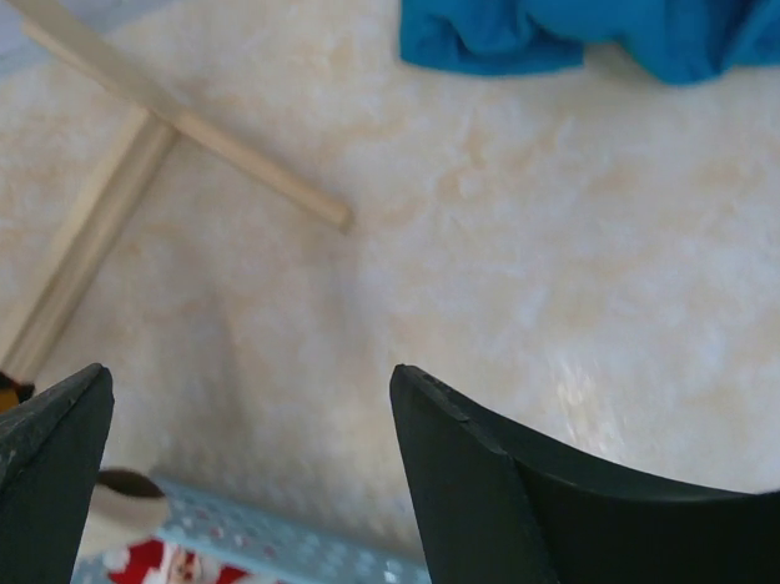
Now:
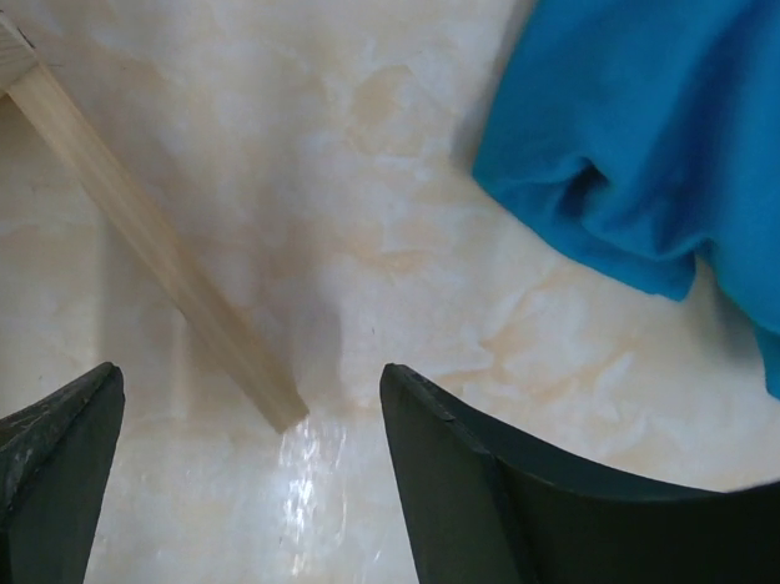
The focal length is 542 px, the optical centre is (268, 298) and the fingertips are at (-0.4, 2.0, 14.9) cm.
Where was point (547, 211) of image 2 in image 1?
[452, 55]
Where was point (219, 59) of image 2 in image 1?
[259, 77]
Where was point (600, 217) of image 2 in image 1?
[474, 39]
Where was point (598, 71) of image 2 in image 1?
out of view
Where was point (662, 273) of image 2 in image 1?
[549, 53]
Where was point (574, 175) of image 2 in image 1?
[440, 24]
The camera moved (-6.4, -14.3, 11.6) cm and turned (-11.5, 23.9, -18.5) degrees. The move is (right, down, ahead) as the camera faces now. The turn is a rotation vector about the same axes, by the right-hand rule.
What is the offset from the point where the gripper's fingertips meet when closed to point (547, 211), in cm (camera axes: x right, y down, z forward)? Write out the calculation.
Match in image 1: (452, 55)
Lens distortion: small
Without the rotation = (452, 55) rotated by (11.5, -23.9, 18.5) degrees = (315, -23)
Shift in y = -23 − 211 = -234 px
Pixels from centre = -23 − 298 = -321 px
Depth = (focal length × move down − pixels from centre × move ahead) ÷ shift = (542 × (-14.3) − (-321) × 11.6) ÷ (-234) = (-7750.6 − (-3723.6)) ÷ (-234) = -4027 ÷ (-234) = 17.2 cm
Right of the camera = (x − centre x) × depth ÷ focal length = (547 − 268) × 17.2 ÷ 542 = 8.9 cm
Down from the camera = (y − centre y) × depth ÷ focal length = (211 − 298) × 17.2 ÷ 542 = -2.8 cm
Offset = (right, down, depth) − fingertips = (8.9, -2.8, 17.2) − (-0.4, 2.0, 14.9) = (9.3, -4.8, 2.3) cm
Between the fingers? no
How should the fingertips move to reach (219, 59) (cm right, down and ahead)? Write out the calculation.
Match in image 1: (259, 77)
Lens distortion: small
Without the rotation = (259, 77) rotated by (11.5, -23.9, 18.5) degrees = (115, -116)
Shift in y = -116 − 59 = -175 px
Pixels from centre = -116 − 298 = -414 px
Depth = (focal length × move down − pixels from centre × move ahead) ÷ shift = (542 × (-14.3) − (-414) × 11.6) ÷ (-175) = (-7750.6 − (-4802.4)) ÷ (-175) = -2948.2 ÷ (-175) = 16.8 cm
Right of the camera = (x − centre x) × depth ÷ focal length = (219 − 268) × 16.8 ÷ 542 = -1.5 cm
Down from the camera = (y − centre y) × depth ÷ focal length = (59 − 298) × 16.8 ÷ 542 = -7.4 cm
Offset = (right, down, depth) − fingertips = (-1.5, -7.4, 16.8) − (-0.4, 2.0, 14.9) = (-1.1, -9.4, 1.9) cm
Between the fingers? no
